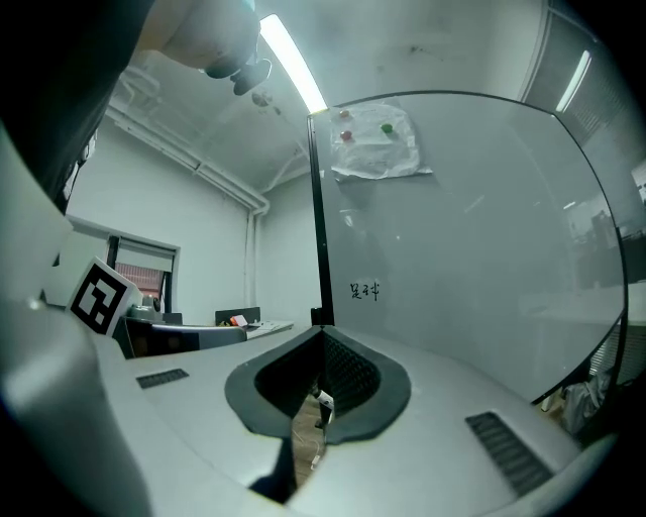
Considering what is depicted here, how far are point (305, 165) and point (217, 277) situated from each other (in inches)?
93.64

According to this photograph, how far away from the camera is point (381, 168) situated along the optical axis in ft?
0.93

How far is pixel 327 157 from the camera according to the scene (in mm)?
331

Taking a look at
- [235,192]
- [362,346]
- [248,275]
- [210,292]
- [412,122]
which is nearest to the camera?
[362,346]

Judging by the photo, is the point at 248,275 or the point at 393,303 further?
the point at 248,275

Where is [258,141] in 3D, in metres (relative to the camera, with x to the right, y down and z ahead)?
(-1.028, -1.812, 2.030)

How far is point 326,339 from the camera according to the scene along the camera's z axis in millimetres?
96

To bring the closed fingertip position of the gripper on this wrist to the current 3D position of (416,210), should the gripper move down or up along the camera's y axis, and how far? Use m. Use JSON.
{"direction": "up", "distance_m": 0.134}

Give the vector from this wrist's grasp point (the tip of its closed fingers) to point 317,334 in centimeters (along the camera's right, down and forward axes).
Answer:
(0.3, 0.1, -0.9)

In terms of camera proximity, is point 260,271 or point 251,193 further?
point 260,271

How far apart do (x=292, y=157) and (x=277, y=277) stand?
2119 millimetres

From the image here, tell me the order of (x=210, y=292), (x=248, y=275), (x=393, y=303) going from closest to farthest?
(x=393, y=303) < (x=210, y=292) < (x=248, y=275)

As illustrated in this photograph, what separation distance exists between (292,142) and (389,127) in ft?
8.29

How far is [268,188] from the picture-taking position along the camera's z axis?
2576mm

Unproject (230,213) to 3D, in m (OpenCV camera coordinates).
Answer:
(-1.601, -0.717, 2.383)

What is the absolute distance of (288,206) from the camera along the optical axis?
2.76m

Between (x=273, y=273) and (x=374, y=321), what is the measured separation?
257.2 cm

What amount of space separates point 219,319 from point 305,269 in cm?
142.5

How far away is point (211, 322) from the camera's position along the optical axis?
1747mm

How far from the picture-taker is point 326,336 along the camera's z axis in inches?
3.79

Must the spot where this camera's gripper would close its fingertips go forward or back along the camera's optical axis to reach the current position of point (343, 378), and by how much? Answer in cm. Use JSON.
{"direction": "back", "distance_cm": 3.0}

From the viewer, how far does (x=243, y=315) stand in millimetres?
2083

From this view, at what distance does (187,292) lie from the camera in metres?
1.52

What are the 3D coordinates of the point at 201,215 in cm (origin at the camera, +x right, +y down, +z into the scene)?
(-176.3, -57.1, 185.1)

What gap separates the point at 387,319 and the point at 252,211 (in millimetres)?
3111

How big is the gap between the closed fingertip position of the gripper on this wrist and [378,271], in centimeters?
17.9

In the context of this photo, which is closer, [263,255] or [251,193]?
[251,193]
